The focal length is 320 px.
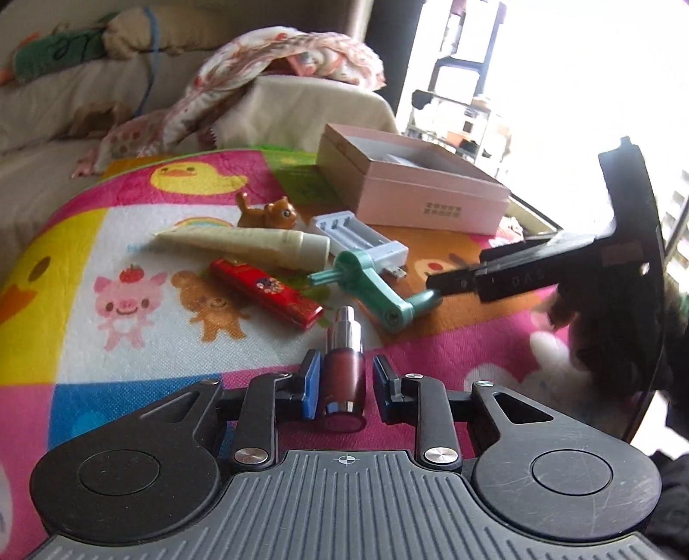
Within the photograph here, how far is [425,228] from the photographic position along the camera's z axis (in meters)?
0.352

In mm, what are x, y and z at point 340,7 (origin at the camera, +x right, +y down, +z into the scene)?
(-14, -784, 663)

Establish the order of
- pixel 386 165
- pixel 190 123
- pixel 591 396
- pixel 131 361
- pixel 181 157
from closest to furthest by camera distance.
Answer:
1. pixel 131 361
2. pixel 591 396
3. pixel 386 165
4. pixel 181 157
5. pixel 190 123

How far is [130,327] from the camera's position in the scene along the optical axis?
156mm

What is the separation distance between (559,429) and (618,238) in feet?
0.454

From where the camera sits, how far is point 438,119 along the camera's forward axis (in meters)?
2.609

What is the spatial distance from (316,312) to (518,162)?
8.877 feet

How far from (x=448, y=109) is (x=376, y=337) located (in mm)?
2880

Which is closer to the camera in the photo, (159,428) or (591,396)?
(159,428)

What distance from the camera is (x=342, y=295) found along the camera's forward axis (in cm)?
22.6

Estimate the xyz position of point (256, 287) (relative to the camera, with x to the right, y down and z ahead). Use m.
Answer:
(-0.055, 0.002, 0.196)

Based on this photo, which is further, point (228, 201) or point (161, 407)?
point (228, 201)

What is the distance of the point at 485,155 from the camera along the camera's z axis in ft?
6.967

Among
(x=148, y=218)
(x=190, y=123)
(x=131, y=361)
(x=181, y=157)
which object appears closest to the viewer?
(x=131, y=361)

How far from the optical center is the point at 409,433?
0.147 m

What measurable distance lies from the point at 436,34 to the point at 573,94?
5.295 ft

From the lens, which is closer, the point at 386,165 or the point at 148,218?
the point at 148,218

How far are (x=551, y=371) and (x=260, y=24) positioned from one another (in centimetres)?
123.7

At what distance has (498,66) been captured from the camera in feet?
6.873

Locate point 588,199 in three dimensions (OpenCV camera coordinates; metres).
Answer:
(1.770, -0.619, 1.800)

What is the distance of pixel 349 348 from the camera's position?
0.141 m

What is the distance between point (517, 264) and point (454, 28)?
10.349 ft

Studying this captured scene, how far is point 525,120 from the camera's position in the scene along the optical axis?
2.077m
